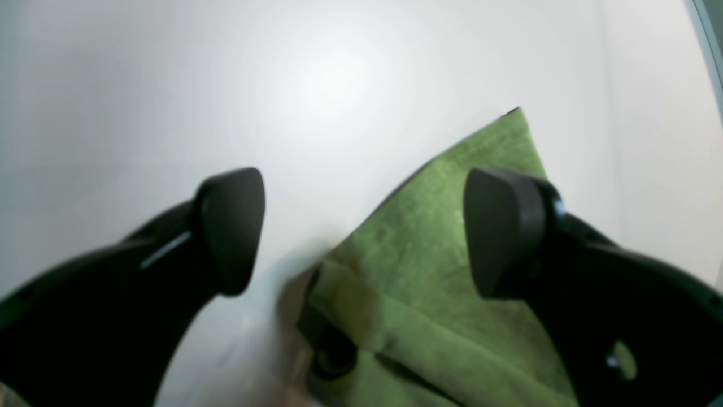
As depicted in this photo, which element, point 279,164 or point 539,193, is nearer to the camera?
point 539,193

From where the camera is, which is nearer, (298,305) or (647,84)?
(298,305)

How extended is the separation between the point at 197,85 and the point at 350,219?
0.102 m

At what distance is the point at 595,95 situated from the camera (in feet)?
0.906

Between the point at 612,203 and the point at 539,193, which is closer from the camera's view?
the point at 539,193

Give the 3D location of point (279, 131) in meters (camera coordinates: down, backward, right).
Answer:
(-0.039, -0.161, -0.046)

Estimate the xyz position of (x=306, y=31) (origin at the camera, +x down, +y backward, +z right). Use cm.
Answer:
(-9.5, -16.6, -3.3)

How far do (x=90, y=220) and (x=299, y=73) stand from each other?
0.386ft

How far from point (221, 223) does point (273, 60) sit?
0.386 ft

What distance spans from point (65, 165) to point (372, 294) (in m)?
0.147

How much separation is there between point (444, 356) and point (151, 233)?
0.170 meters

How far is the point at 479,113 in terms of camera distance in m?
0.218

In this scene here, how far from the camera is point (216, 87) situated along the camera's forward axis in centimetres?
14.8

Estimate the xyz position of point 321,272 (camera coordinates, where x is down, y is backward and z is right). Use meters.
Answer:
(0.032, -0.149, -0.023)

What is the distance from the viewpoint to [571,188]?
262 mm

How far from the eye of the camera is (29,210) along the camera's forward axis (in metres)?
0.120

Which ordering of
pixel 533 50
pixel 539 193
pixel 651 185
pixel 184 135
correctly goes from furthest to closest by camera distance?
pixel 651 185, pixel 533 50, pixel 184 135, pixel 539 193

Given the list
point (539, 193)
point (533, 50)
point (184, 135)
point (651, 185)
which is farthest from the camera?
point (651, 185)

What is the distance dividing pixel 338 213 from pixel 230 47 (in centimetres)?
10.0

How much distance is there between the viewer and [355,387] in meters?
0.166

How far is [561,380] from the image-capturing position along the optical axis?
223mm

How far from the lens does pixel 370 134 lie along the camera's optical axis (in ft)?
0.600

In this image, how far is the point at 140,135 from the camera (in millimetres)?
136
